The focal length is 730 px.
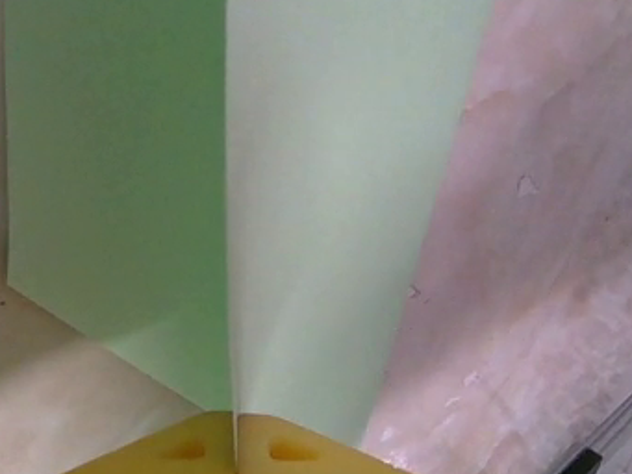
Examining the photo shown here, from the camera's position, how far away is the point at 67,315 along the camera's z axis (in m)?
0.090

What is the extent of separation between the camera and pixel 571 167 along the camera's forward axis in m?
0.227

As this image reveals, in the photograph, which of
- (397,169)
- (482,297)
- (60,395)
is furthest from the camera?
(482,297)

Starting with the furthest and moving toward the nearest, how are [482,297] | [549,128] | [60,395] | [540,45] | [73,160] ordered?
1. [482,297]
2. [549,128]
3. [540,45]
4. [60,395]
5. [73,160]

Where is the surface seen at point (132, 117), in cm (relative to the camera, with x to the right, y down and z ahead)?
(-2.0, -1.3, 7.5)

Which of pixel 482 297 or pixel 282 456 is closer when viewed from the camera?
pixel 282 456

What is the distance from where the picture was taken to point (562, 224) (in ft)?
0.807

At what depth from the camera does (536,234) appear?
231 millimetres

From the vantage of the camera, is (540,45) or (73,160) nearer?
(73,160)

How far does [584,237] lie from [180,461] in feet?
0.735

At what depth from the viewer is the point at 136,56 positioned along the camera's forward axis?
0.071 m

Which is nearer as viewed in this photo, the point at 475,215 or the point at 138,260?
the point at 138,260

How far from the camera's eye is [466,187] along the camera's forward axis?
0.578 feet

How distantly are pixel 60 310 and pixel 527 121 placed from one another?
134 mm

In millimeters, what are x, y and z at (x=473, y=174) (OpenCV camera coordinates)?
(37, -15, 177)

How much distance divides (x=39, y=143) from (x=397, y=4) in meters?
0.061

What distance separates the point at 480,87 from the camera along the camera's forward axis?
0.159m

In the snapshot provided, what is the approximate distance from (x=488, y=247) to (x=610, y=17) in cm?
6.8

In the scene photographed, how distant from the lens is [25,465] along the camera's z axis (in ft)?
0.345

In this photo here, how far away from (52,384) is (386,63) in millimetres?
71

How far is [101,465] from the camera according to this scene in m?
0.076

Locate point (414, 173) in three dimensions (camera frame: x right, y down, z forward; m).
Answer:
(0.019, -0.013, 0.147)

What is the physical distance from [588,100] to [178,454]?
0.171 metres
